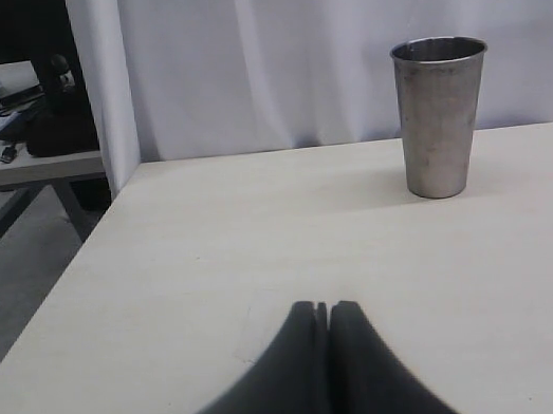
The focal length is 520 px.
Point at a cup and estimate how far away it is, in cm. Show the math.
Pixel: (437, 117)
Edge pixels: (438, 37), (438, 198)
Size in pixels = 198 - 37 = 161 px
True size ≈ 15.9 cm
Distance from the camera = focal length * true size / size in pixels = 520 * 15.9 / 161 = 51.4 cm
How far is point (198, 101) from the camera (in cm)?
66.4
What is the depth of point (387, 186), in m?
0.575
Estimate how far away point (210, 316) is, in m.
0.423
